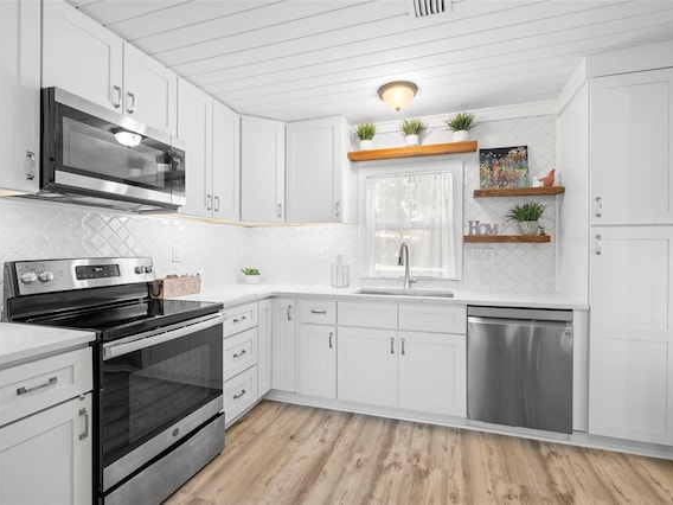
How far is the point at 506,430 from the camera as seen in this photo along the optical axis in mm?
2504

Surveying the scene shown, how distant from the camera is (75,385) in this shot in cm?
143

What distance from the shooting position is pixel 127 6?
1.80m

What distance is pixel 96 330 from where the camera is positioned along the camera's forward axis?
4.95 ft

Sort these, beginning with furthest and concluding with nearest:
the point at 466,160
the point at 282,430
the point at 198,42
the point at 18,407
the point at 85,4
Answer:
1. the point at 466,160
2. the point at 282,430
3. the point at 198,42
4. the point at 85,4
5. the point at 18,407

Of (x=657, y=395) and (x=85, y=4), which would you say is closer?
(x=85, y=4)

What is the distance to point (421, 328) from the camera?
8.69 feet

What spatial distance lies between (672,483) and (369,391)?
1.74 m

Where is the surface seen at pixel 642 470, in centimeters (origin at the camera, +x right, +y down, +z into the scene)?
(172, 122, 208)

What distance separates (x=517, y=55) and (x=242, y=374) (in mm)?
2720

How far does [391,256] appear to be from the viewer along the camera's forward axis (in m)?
3.39

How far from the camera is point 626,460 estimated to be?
2182mm

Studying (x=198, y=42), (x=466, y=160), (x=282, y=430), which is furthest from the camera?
(x=466, y=160)

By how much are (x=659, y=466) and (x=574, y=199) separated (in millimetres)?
1658

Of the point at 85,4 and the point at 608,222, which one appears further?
the point at 608,222

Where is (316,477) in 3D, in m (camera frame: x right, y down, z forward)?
(-0.11, 1.22, 2.02)

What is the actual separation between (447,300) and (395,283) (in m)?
0.84

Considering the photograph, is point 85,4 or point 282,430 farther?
point 282,430

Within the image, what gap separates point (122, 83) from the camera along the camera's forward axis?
6.70 ft

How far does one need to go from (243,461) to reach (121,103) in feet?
6.98

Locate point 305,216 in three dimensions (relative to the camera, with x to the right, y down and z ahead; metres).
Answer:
(-0.27, -0.32, 3.25)

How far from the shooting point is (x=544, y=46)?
2160 mm

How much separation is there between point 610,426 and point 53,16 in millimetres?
3686
